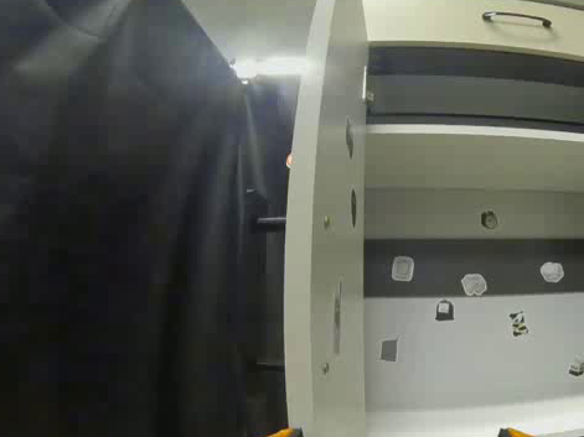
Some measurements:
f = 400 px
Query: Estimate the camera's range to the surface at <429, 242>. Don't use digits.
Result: sixty-nine centimetres
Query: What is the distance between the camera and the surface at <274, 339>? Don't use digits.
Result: ninety-seven centimetres
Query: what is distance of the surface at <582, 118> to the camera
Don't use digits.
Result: sixty-three centimetres
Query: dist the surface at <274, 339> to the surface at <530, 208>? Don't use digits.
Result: seventy centimetres
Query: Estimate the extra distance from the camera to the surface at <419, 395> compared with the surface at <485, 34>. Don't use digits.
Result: twelve centimetres
